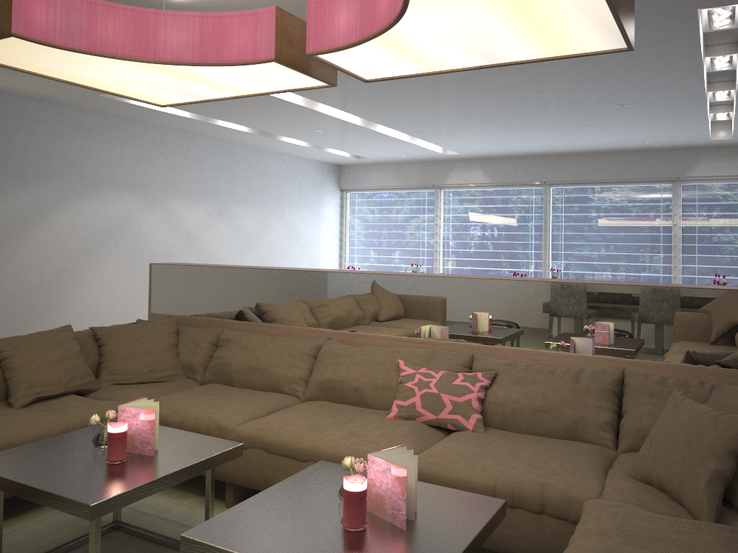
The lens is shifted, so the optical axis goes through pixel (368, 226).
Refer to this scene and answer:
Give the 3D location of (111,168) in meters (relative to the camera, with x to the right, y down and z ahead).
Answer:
(-2.81, -0.63, 6.95)

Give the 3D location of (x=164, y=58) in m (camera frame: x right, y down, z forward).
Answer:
(-0.85, -0.70, 2.64)

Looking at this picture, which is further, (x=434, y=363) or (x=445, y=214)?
(x=445, y=214)

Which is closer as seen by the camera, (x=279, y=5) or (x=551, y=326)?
(x=551, y=326)

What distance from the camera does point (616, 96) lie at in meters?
5.65

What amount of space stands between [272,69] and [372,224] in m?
8.24

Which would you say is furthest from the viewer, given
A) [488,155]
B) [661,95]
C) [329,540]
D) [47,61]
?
[488,155]

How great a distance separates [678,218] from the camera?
858 cm

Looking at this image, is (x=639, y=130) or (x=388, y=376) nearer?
(x=388, y=376)

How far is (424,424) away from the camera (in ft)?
8.87

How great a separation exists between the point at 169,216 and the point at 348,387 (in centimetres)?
532

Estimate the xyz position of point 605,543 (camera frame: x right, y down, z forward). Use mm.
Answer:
(618, 833, 1669)

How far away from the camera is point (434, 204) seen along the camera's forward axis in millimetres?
10393

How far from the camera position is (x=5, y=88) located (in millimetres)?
5735

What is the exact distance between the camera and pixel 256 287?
3744mm

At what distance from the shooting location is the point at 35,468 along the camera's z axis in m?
2.08

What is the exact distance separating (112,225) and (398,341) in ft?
15.6

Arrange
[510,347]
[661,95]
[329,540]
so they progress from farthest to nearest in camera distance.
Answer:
[661,95]
[510,347]
[329,540]

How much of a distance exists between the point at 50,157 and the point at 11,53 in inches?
163

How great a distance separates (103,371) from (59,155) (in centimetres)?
382

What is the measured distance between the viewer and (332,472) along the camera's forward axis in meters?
2.09

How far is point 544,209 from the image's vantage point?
9450 mm

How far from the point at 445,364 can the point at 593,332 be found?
2.19ft
